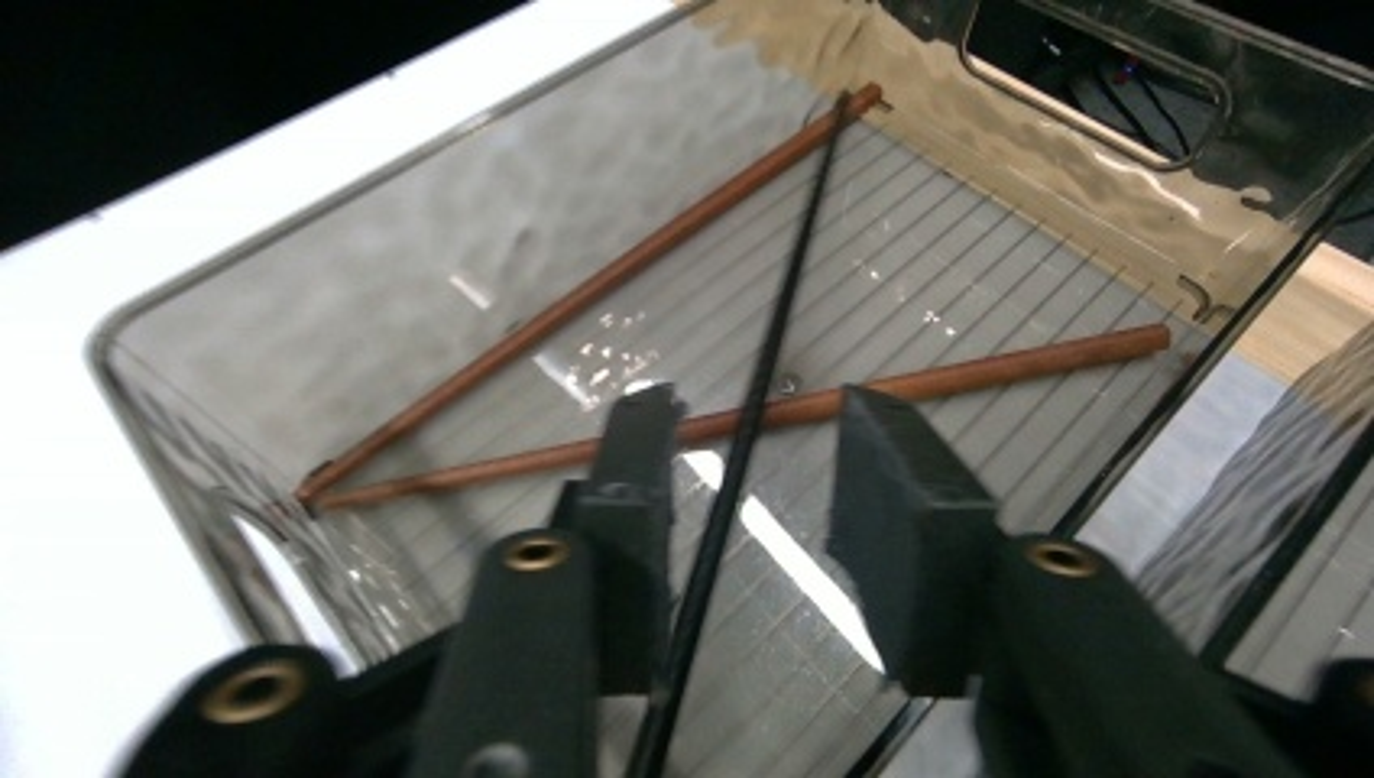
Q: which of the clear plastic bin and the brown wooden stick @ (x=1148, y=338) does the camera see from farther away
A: That's the clear plastic bin.
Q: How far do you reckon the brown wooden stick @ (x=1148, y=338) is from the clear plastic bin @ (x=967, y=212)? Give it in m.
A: Roughly 0.072 meters.
